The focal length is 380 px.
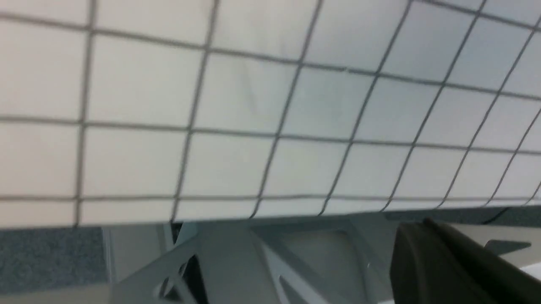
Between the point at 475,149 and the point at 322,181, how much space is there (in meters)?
0.116

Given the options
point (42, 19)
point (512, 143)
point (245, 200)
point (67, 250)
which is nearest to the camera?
point (42, 19)

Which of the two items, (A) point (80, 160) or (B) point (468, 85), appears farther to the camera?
(B) point (468, 85)

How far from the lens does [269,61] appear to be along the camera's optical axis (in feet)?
0.612

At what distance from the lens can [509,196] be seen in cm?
30.5

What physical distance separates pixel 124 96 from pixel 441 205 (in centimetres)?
23.0

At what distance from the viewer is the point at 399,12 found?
0.641 feet

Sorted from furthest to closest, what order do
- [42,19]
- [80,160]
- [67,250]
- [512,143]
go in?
[67,250]
[512,143]
[80,160]
[42,19]

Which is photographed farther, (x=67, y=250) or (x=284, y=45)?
(x=67, y=250)

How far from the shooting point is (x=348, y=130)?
8.76 inches

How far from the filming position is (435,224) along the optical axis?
112 mm

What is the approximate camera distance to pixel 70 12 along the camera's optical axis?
5.93 inches

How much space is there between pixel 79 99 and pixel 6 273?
89.7 centimetres

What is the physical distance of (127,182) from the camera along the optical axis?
0.194 meters

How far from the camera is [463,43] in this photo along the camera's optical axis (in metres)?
0.218

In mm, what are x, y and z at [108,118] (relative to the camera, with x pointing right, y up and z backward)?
(-75, 17, -175)

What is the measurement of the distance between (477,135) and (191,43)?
19.9cm

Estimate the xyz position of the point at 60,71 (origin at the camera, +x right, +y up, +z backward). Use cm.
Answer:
(-8.8, 3.6, -16.0)

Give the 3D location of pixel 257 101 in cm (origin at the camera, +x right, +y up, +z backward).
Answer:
(-0.8, 2.8, -19.5)

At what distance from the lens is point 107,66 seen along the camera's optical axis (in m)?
0.165

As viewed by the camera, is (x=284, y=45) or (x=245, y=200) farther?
(x=245, y=200)

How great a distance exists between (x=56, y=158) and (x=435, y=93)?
0.208 m

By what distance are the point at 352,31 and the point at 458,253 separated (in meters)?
0.130
